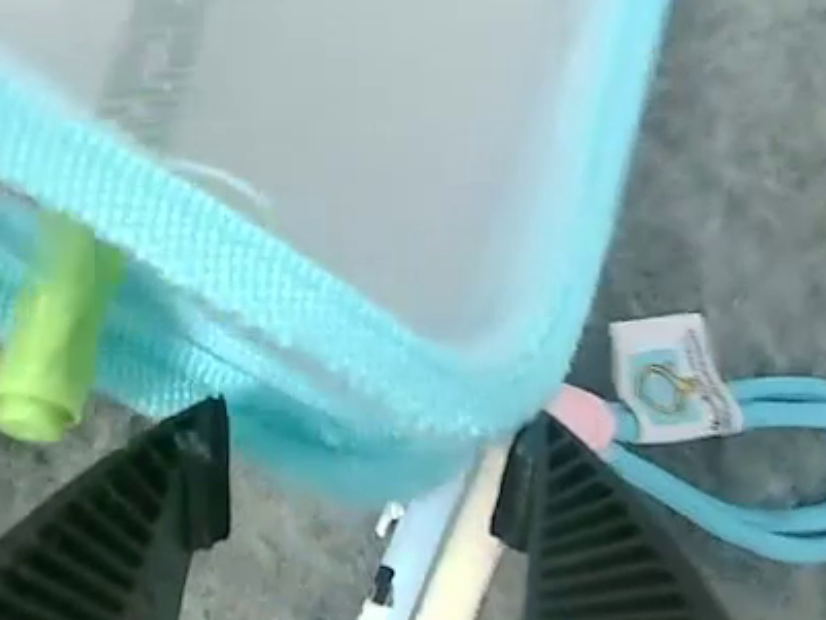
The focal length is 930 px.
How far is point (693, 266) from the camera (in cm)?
22.6
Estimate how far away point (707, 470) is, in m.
0.22
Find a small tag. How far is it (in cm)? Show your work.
Position in the image: (670, 382)
Edge pixels: (667, 316), (683, 440)
Apparent size = sqrt((683 - 667)^2 + (440 - 316)^2) = 125 px
True size ≈ 3.0 cm
Distance = focal length * true size / apparent size = 930 * 3.0 / 125 = 22.3 cm
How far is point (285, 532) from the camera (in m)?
0.21
